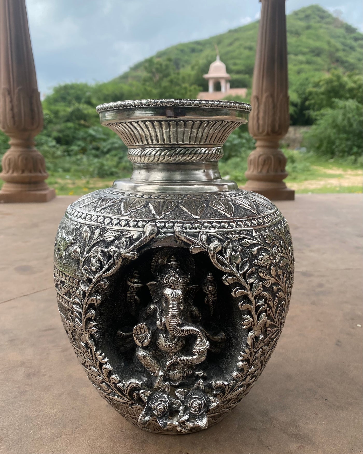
Prompt: How wide is the ganesha figure, so I know how far to open the claw?
1: 0.018 m
2: 0.112 m
3: 0.033 m
4: 0.061 m
Response: 2

Prompt: What's the minimum gripper opening that fits around the ornate silver pot?
1: 0.155 m
2: 0.262 m
Response: 2

Prompt: Please give distance of the ornate silver pot at (x=172, y=272) from the vase rim at (x=173, y=104).
1: 0.178 m
2: 0.313 m
Response: 1

Prompt: Along the viewing direction, how far away is the ganesha figure?
1: 1.004 m
2: 0.657 m
3: 1.537 m
4: 2.351 m
Response: 2

Prompt: Find the distance between the vase rim and the camera.
1: 0.326 m
2: 0.164 m
3: 0.649 m
Response: 3

Prompt: Tell me how long the vase rim is, end to end.
1: 0.165 m
2: 0.087 m
Response: 1

